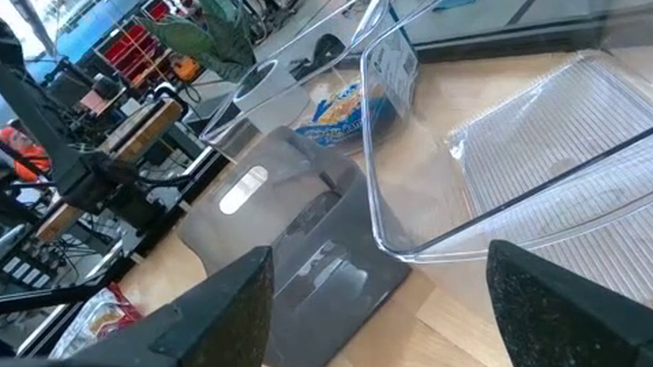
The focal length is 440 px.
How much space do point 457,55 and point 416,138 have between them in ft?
0.44

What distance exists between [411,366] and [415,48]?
376 mm

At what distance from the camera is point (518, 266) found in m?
0.09

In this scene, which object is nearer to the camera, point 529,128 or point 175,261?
point 529,128

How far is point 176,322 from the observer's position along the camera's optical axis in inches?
2.64

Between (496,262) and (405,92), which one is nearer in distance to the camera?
(496,262)

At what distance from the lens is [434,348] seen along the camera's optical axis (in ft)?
0.82

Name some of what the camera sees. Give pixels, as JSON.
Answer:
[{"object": "clear bin", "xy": [614, 149]}]

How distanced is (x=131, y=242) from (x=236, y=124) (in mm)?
272

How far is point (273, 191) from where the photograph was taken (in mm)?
448

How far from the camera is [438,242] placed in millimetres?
161

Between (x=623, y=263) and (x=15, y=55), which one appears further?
(x=15, y=55)

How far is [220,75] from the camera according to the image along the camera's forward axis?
682mm

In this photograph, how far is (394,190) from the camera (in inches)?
14.54

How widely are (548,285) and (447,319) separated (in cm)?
19.1

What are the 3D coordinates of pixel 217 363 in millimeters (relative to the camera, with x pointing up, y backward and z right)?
(-28, -68, -17)

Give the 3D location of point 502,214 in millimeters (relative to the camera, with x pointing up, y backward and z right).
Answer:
(-11, -154, 62)

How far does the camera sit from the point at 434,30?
51.2 cm
